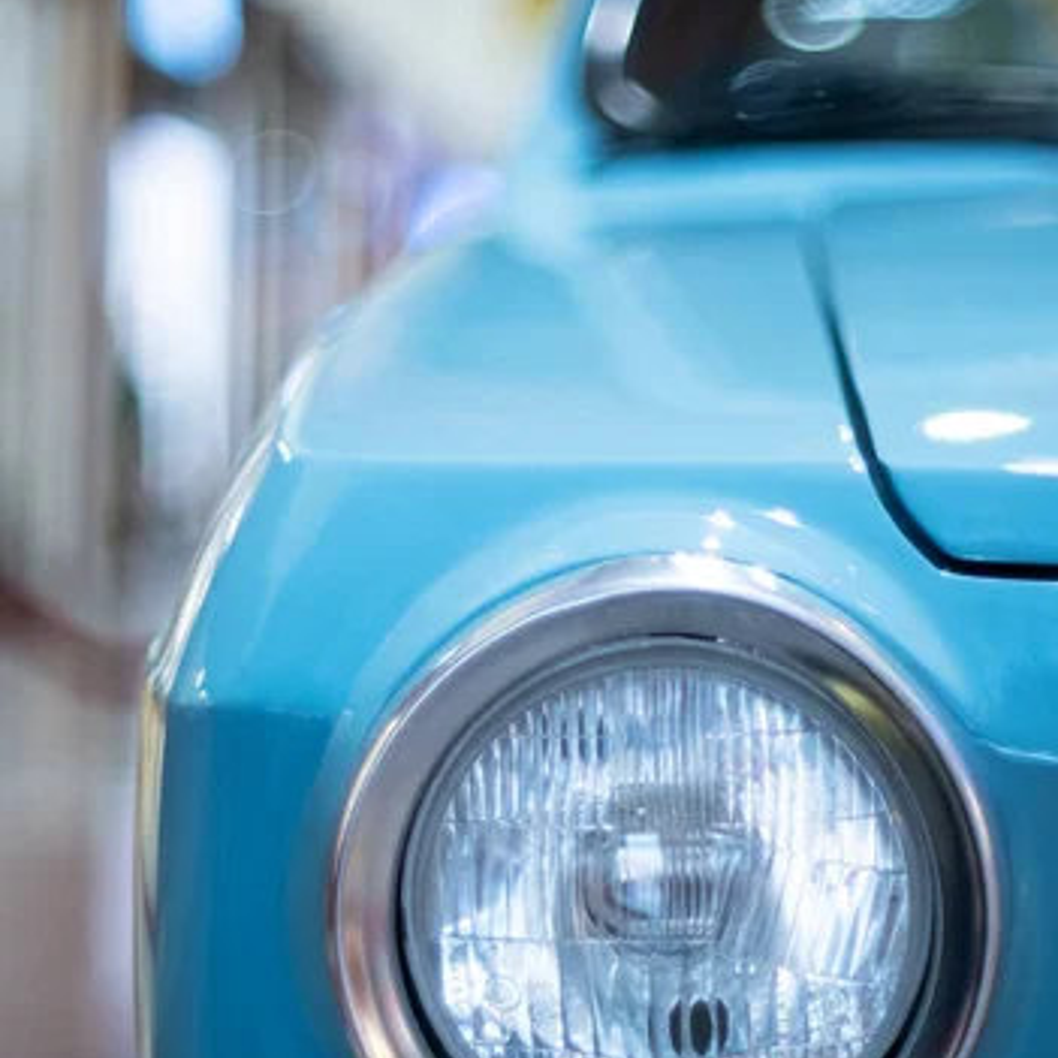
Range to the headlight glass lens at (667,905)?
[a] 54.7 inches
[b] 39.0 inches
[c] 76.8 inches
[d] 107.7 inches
[b] 39.0 inches
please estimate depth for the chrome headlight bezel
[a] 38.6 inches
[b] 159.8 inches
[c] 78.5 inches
[a] 38.6 inches
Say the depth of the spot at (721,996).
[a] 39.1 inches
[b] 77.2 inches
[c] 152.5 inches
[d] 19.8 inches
[a] 39.1 inches
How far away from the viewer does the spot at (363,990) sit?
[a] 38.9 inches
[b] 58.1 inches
[a] 38.9 inches
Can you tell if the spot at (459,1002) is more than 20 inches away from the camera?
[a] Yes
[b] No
[a] Yes
